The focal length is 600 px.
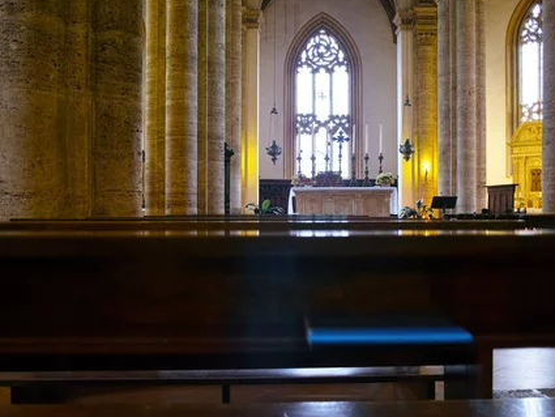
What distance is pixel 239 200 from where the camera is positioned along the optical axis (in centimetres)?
1756

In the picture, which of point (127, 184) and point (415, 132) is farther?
point (415, 132)

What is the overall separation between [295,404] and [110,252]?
2.50 feet

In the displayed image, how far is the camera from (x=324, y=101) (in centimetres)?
2941

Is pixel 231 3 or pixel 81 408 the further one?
pixel 231 3

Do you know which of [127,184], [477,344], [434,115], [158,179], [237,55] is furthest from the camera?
[434,115]

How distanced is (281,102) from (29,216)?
24.9m

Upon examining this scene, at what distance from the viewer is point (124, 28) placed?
17.1 feet

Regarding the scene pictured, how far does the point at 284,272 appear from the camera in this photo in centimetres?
147

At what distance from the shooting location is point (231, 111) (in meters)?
16.4

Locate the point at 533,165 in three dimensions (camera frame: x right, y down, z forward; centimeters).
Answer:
(990, -167, 2293)

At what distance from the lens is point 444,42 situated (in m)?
17.4

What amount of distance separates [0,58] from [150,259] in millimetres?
3649

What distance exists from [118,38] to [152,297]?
4160 mm

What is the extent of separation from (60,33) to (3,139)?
3.07ft

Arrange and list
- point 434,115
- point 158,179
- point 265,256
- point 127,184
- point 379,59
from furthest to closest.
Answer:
1. point 379,59
2. point 434,115
3. point 158,179
4. point 127,184
5. point 265,256

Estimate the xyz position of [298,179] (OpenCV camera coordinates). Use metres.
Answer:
(0.76, -1.04, 21.72)

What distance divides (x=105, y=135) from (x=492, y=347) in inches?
170

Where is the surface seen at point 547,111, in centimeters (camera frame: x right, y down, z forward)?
(503, -180, 1103)

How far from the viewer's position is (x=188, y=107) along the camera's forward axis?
9.61 meters

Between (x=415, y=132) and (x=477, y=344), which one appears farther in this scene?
(x=415, y=132)

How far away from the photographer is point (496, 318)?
4.84ft

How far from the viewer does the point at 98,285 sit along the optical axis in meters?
1.47
